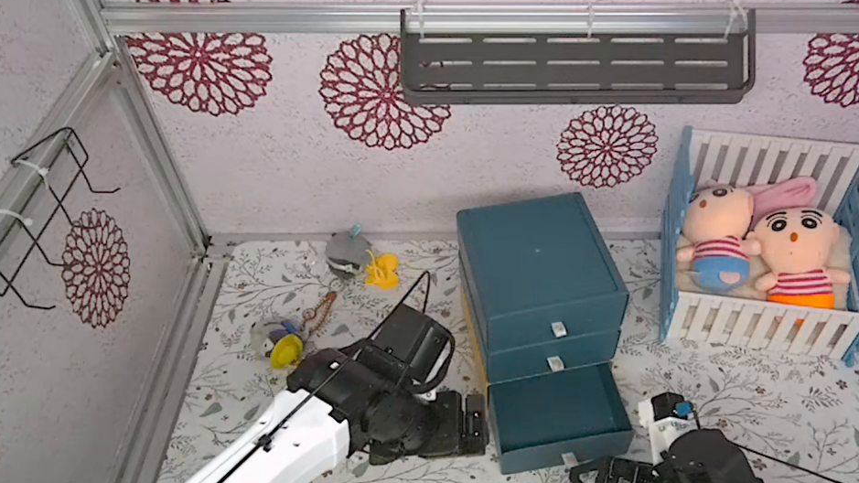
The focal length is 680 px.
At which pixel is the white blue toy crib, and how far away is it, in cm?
(767, 242), 104.3 cm
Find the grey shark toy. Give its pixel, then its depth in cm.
(347, 253), 114.6 cm
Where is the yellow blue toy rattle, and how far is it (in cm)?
(316, 322), 111.7 cm
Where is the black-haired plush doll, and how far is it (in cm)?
(793, 239), 102.4 cm
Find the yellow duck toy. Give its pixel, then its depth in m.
(383, 273), 1.167 m
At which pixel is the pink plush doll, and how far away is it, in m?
(718, 220), 1.074 m
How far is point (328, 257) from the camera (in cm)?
115.0
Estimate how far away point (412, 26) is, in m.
0.948
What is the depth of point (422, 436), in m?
0.695
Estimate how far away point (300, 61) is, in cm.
101.8
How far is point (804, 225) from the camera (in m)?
1.031
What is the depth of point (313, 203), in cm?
121.6
